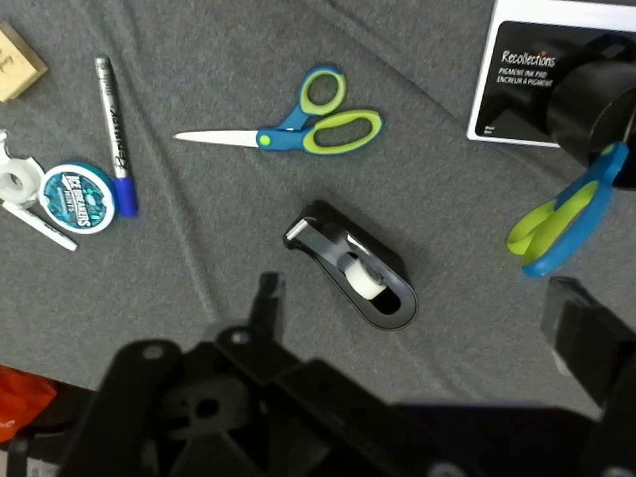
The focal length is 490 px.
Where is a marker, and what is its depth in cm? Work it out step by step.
Position in the image: (116, 139)
Endpoints: (104, 57), (129, 217)
Apparent span = sqrt((129 - 104)^2 + (217 - 57)^2) = 162 px
Physical span: about 15.9 cm
Depth = focal length * physical span / apparent span = 490 * 15.9 / 162 = 48.1 cm
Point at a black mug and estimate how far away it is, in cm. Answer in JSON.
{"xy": [635, 126], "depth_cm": 38.4}
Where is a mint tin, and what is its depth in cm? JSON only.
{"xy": [77, 199], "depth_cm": 50.7}
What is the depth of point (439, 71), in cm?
44.4
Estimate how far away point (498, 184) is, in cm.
49.5
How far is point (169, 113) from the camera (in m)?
0.475
